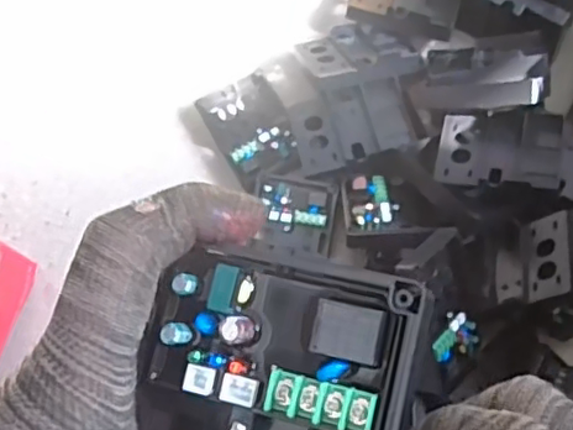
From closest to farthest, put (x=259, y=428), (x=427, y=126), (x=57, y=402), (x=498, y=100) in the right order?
(x=57, y=402) < (x=259, y=428) < (x=498, y=100) < (x=427, y=126)

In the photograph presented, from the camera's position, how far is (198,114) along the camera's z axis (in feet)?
2.692

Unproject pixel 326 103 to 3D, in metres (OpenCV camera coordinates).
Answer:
(0.043, -0.120, 0.764)

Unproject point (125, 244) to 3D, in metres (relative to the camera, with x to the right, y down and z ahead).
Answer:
(-0.044, 0.008, 0.201)

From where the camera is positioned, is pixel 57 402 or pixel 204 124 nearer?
pixel 57 402

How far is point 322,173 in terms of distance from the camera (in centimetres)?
74.9

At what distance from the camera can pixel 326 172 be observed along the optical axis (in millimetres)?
748

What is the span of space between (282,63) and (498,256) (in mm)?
345

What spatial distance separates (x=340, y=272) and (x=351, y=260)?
0.056ft

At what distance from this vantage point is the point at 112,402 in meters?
0.198

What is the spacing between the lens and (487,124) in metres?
0.714

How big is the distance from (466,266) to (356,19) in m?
0.310

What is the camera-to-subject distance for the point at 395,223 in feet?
2.316

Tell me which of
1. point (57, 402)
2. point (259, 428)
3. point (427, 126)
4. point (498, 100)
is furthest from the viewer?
point (427, 126)

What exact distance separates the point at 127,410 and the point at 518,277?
0.510 meters

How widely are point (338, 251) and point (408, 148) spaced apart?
128 millimetres

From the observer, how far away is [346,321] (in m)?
0.199

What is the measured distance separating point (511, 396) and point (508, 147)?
1.768 feet

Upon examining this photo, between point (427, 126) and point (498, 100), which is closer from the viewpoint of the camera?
point (498, 100)

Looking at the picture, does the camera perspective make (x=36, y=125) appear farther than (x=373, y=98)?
Yes

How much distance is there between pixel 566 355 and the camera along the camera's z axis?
695mm

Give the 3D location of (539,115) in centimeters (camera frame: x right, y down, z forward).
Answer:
(25.9, -10.2, 71.0)

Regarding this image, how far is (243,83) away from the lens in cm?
81.8
